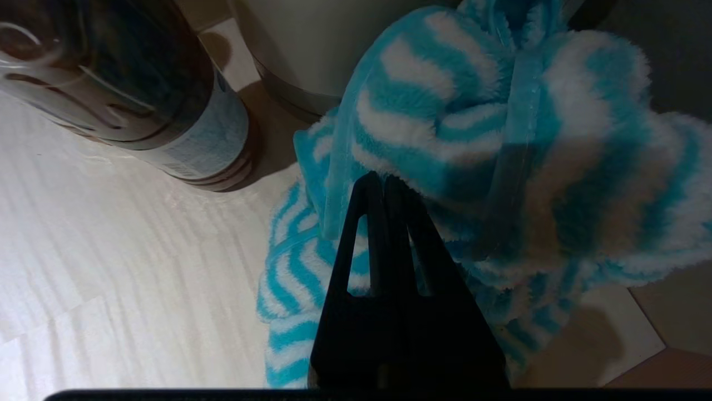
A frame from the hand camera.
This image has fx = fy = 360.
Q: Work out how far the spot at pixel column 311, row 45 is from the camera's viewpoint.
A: 179 millimeters
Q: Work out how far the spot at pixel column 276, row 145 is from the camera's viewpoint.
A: 270 millimeters
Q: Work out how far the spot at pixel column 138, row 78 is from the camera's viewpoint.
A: 136 millimeters
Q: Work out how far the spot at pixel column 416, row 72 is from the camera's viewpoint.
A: 124 millimeters
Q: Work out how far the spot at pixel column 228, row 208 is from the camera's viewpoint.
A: 262 millimeters
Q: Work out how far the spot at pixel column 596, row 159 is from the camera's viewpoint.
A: 107 millimeters
